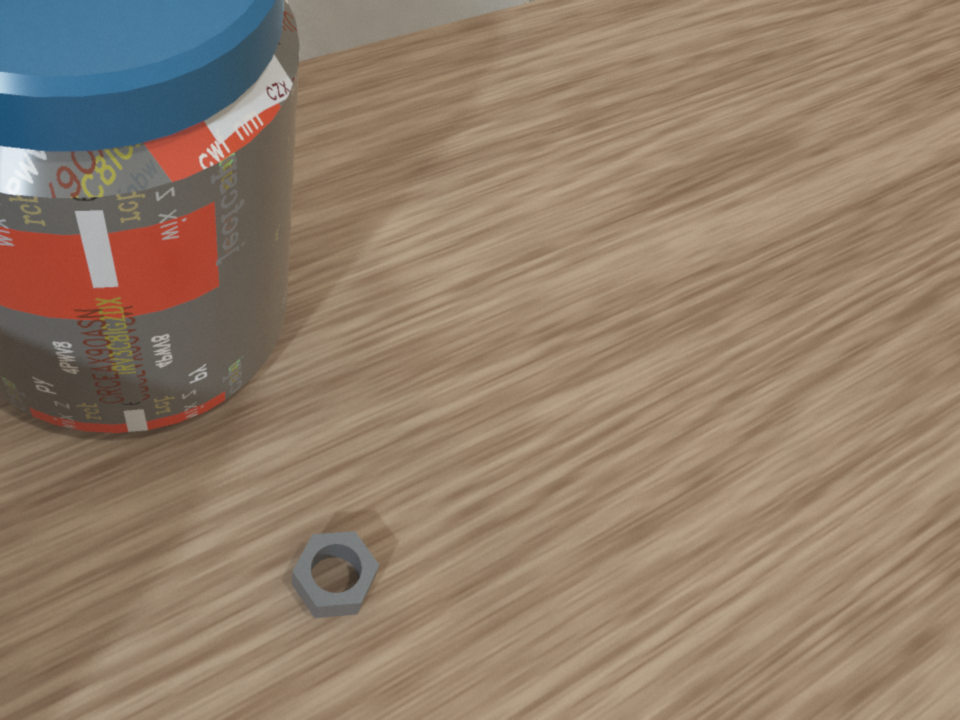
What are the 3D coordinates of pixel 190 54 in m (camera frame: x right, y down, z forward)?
(-0.043, -0.045, 0.142)

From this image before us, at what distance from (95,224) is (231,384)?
0.234 feet

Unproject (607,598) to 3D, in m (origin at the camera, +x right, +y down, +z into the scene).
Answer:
(0.030, 0.055, 0.223)

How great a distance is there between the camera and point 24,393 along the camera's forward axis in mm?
203

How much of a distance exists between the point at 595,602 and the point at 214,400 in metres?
0.099

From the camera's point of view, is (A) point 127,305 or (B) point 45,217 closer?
(B) point 45,217

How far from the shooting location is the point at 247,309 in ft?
0.661

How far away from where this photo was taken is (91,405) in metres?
0.203

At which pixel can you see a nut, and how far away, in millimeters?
(346, 551), 211 millimeters

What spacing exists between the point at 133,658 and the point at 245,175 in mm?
102

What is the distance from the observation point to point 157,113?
0.144 m

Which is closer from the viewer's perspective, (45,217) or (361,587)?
(45,217)

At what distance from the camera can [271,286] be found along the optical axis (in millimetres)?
208

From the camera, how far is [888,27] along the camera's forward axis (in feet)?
1.199

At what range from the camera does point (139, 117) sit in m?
0.143

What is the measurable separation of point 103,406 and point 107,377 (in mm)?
12

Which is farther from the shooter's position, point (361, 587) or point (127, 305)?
point (361, 587)

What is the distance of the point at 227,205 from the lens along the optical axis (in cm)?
16.8
